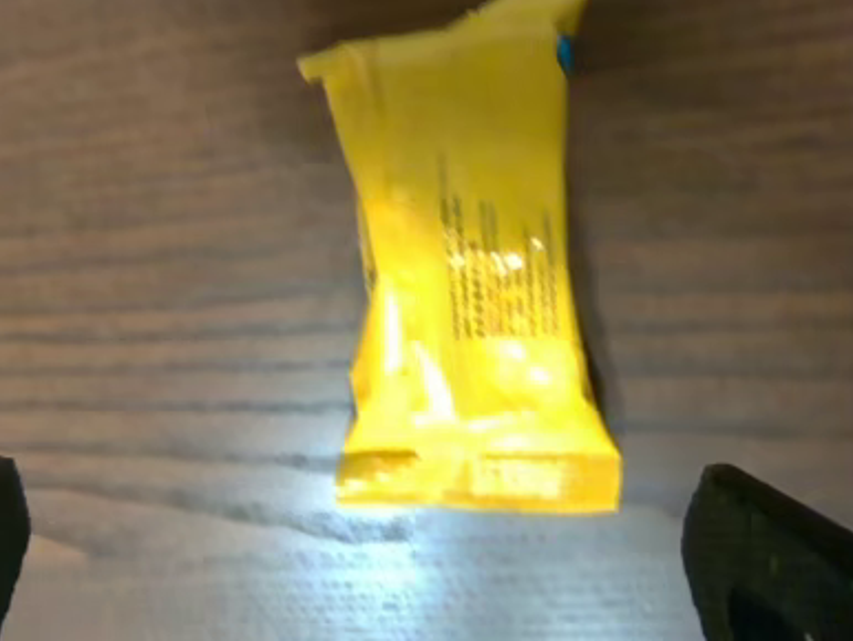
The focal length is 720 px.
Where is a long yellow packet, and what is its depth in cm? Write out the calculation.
Location: (480, 434)
Endpoints: (443, 29), (477, 507)
Size in the image = √((477 − 443)² + (507 − 29)²) = 479 px
True size ≈ 10.8 cm
Distance = focal length × true size / size in the image = 720 × 10.8 / 479 = 16.2 cm
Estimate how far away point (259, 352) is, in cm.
19.0
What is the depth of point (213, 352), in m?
0.192
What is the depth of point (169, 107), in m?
0.186
